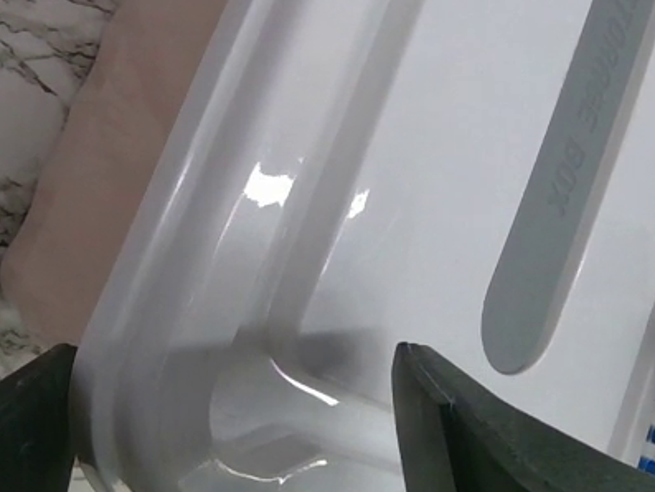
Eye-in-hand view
Can you tell me whether the point at <553, 217> or the point at <93, 55> is closer to the camera? Format: JSON
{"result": "point at <553, 217>"}
Can you tell how far the point at <233, 278> is from the camera in centimeters? Format: JSON
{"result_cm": 13.8}
How much distance separates the camera from the point at <2, 479> in centimeters? Format: JSON
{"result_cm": 9.5}
How far away from the viewer does the point at <127, 266> sit in centimeters? Format: JSON
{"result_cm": 12.9}
Is the point at <37, 398> at less than 7 centimetres from the camera? Format: JSON
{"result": false}
